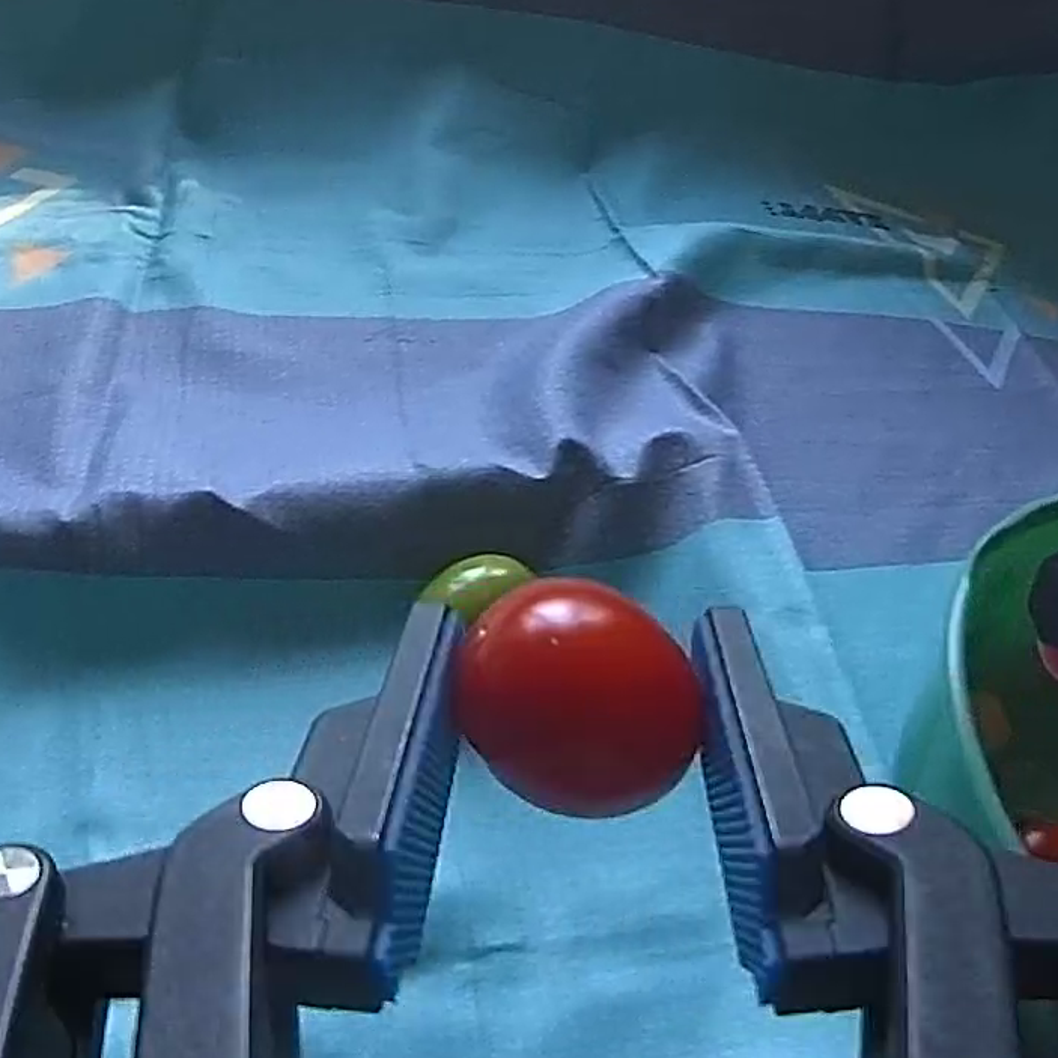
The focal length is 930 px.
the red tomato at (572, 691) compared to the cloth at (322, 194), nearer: the red tomato
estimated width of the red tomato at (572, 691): 3.1 centimeters
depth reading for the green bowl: 28.3 centimeters
